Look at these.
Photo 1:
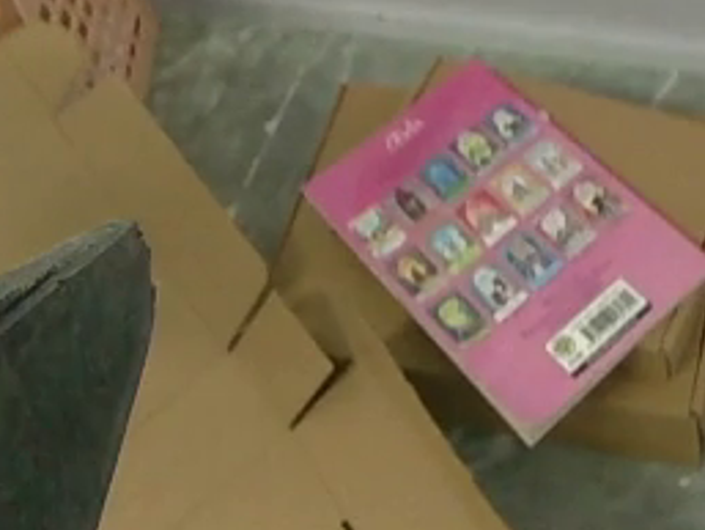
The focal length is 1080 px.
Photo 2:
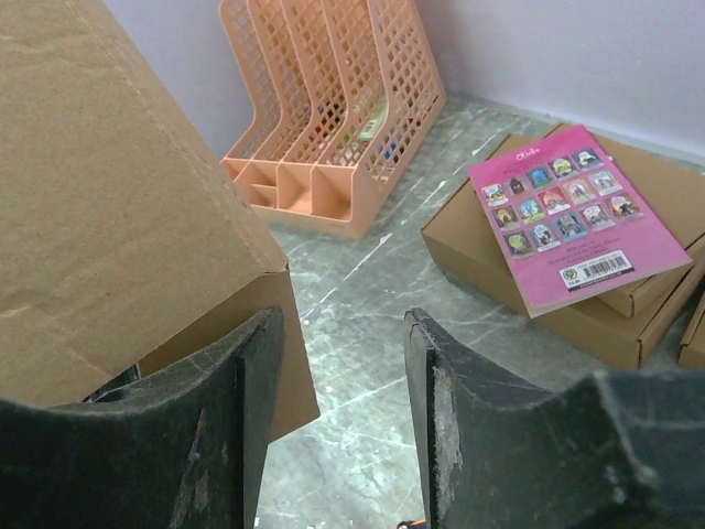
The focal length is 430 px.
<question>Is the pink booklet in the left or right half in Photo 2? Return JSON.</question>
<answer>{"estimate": "right"}</answer>
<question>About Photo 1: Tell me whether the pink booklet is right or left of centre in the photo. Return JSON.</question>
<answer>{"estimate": "right"}</answer>
